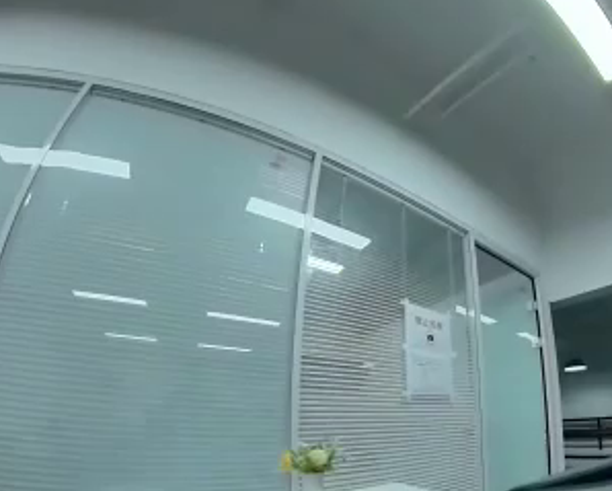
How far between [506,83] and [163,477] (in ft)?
10.101

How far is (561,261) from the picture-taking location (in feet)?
6.885

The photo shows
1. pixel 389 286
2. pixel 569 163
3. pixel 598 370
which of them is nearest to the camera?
pixel 389 286

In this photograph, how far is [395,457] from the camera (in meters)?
1.053

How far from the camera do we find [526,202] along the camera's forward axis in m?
2.518

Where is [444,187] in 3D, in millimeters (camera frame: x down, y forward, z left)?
(-426, 2003, -884)

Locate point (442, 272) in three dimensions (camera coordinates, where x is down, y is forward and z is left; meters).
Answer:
(0.122, 1.656, -0.757)

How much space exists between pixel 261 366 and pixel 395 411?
0.605 m

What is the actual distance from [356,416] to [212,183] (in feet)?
3.597

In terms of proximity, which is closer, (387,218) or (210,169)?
(210,169)

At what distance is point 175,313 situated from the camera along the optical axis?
1072 millimetres

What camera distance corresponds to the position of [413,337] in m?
1.368

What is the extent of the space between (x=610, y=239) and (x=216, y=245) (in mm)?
2700

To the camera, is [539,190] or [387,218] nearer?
[387,218]

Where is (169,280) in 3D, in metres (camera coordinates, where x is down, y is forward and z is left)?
(0.100, 1.118, 0.473)

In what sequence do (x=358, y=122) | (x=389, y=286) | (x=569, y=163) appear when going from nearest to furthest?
(x=389, y=286)
(x=358, y=122)
(x=569, y=163)

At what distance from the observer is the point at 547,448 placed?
4.713 feet

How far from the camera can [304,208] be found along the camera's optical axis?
147.2cm

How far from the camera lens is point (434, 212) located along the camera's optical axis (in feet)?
5.943

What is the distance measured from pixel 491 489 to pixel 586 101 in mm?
3073

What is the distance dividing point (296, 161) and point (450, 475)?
5.612ft

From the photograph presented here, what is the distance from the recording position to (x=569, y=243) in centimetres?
208.5

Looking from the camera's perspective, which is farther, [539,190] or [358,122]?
[539,190]
